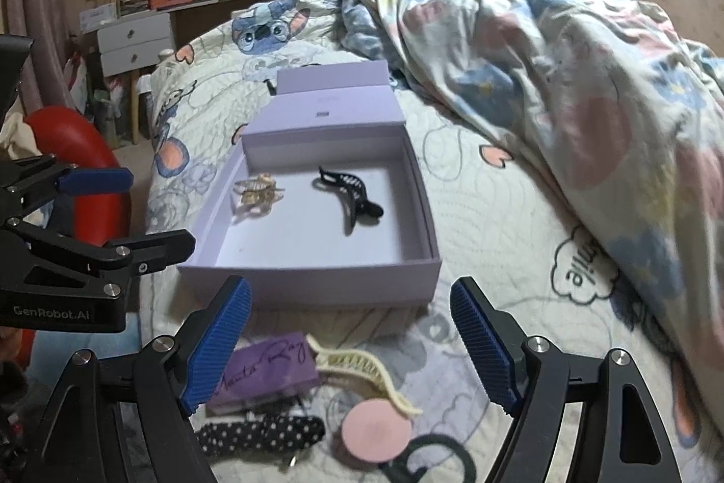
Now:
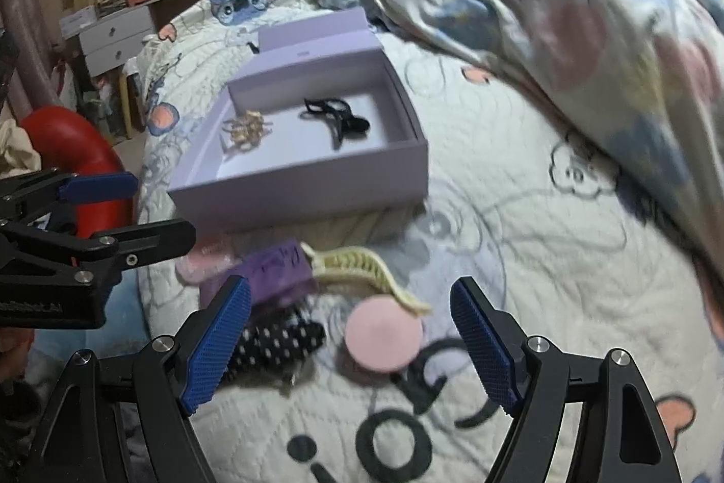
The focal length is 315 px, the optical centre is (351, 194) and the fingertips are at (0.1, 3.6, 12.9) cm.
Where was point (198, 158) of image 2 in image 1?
[208, 224]
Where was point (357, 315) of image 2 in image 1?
[355, 414]
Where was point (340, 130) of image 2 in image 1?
[353, 211]
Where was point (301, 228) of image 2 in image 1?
[306, 318]
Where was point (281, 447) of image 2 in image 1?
out of view
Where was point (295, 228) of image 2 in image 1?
[301, 317]
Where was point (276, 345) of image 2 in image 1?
[281, 436]
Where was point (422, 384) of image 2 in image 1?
[405, 471]
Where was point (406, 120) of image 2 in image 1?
[421, 216]
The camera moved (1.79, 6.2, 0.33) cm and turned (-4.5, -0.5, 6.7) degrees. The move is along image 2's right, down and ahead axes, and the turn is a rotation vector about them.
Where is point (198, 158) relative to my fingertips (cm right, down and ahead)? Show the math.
Match in image 1: (208, 224)
Lens distortion: too large to triangulate
Depth ≈ 30.1 cm
Right of the camera ≈ -16.0 cm
Down from the camera ≈ -3.8 cm
Offset = (right, down, depth) − fingertips = (-16.0, -3.8, 30.1) − (0.1, 3.6, 12.9) = (-16.1, -7.4, 17.2) cm
Between the fingers? no
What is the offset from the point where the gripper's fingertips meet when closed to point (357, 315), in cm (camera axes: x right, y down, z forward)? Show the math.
Match in image 1: (355, 414)
Lens distortion: too large to triangulate
Depth ≈ 19.2 cm
Right of the camera ≈ 0.4 cm
Down from the camera ≈ 7.8 cm
Offset = (right, down, depth) − fingertips = (0.4, 7.8, 19.2) − (0.1, 3.6, 12.9) = (0.3, 4.2, 6.3) cm
Between the fingers? no
